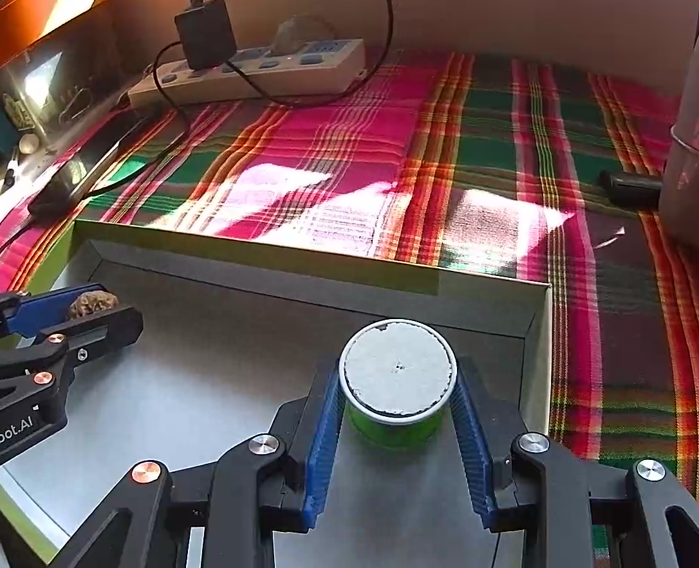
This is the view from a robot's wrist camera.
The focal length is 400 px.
<question>What's the camera depth reading for the white lid at (396, 369), in centimetres? Return JSON.</question>
<answer>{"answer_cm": 11}</answer>
<question>Taking the walnut at (91, 302) as the reference, how far behind it is the surface at (172, 104) in depth, in centimetres? Return JSON.</question>
<answer>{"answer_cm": 18}</answer>
<question>What depth does the camera see the surface at (119, 548) at, in centimetres? Return JSON.</question>
<answer>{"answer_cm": 5}</answer>
<question>What's the depth of the surface at (441, 513) in this frame, in centimetres? Return JSON.</question>
<answer>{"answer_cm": 11}</answer>
<question>Less than 32 centimeters from the camera: is that where the surface at (205, 286) is? Return JSON.</question>
<answer>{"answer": true}</answer>
<question>How far off is the white lid at (396, 369) from the walnut at (91, 302), in centimetres? Return JSON.</question>
<answer>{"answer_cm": 15}</answer>
<question>Do you think the surface at (260, 225) or the surface at (443, 498) is closer to the camera? Return JSON.</question>
<answer>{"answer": "surface at (443, 498)"}</answer>
<question>depth of the surface at (492, 188)
Answer in centimetres. Return JSON.</question>
<answer>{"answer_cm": 20}</answer>
